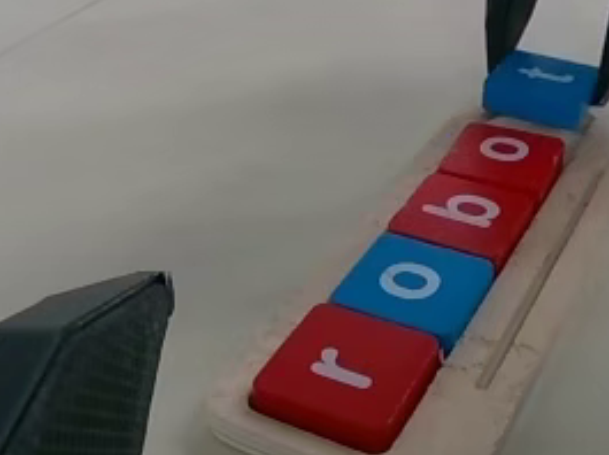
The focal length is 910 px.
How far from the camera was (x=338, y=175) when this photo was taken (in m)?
0.29

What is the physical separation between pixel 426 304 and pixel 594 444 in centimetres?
5.1

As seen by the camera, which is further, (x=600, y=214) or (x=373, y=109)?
(x=373, y=109)

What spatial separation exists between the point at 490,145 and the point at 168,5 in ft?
0.65

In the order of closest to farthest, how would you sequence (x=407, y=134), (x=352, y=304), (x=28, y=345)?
(x=28, y=345), (x=352, y=304), (x=407, y=134)

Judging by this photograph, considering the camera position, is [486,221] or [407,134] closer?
[486,221]

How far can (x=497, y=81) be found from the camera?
0.30 metres

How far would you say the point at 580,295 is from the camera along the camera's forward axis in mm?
237

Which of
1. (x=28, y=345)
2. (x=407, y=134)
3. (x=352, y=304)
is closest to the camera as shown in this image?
(x=28, y=345)

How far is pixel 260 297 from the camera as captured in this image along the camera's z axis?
9.62 inches

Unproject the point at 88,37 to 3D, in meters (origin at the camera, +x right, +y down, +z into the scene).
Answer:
(-0.089, -0.079, 0.394)

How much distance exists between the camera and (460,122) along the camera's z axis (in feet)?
1.03

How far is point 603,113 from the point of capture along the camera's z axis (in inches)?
12.15

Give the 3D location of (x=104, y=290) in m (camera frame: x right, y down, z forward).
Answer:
(-0.019, 0.006, 0.092)

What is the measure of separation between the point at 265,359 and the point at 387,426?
0.04 meters

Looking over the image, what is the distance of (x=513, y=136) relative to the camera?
11.17 inches

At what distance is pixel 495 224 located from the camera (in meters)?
0.24

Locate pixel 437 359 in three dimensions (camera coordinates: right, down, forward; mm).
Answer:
(30, 30, 204)

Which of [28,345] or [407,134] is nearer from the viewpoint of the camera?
[28,345]

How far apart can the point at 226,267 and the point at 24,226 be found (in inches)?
2.57

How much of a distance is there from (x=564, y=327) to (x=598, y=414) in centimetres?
3.1

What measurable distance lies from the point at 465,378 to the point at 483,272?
33 mm

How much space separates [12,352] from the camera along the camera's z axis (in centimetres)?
7.6
